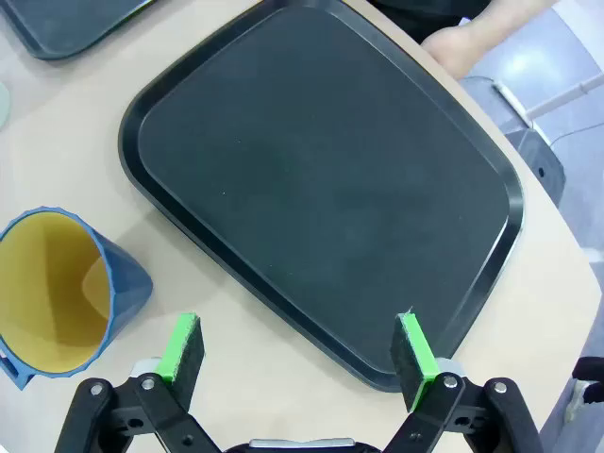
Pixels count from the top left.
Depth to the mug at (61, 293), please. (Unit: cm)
18.9 centimetres

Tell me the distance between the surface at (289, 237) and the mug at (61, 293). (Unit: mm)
175 millimetres

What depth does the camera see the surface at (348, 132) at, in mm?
284 millimetres

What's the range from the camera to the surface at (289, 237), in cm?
26.3 centimetres

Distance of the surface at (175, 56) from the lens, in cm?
26.1 centimetres

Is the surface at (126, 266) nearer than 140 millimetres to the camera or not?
no

